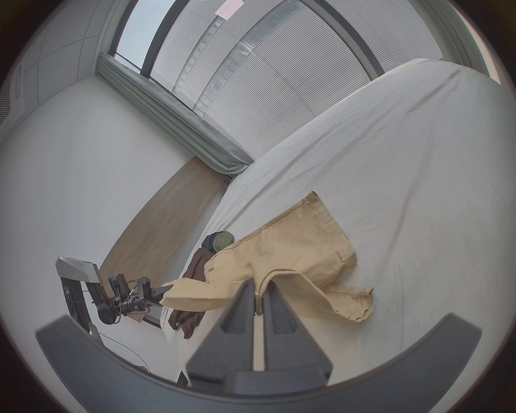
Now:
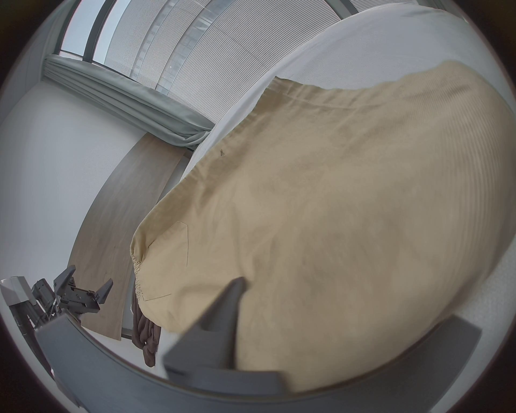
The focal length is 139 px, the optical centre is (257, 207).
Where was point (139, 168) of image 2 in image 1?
[186, 186]
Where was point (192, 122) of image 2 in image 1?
[235, 156]
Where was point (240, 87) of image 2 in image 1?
[278, 134]
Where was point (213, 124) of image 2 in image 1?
[252, 160]
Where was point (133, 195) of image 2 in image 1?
[179, 208]
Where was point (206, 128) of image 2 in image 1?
[246, 162]
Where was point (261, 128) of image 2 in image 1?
[295, 211]
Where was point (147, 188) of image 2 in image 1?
[191, 204]
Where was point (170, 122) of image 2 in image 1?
[217, 153]
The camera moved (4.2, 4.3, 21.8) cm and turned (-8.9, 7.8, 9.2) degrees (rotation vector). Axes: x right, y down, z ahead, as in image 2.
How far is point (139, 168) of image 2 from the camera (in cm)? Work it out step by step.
In image 1: (186, 186)
Lens distortion: too large to triangulate
Estimated depth ≈ 79.1 cm
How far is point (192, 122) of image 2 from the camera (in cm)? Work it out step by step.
In image 1: (235, 156)
Lens distortion: too large to triangulate
Estimated depth ≈ 93.6 cm
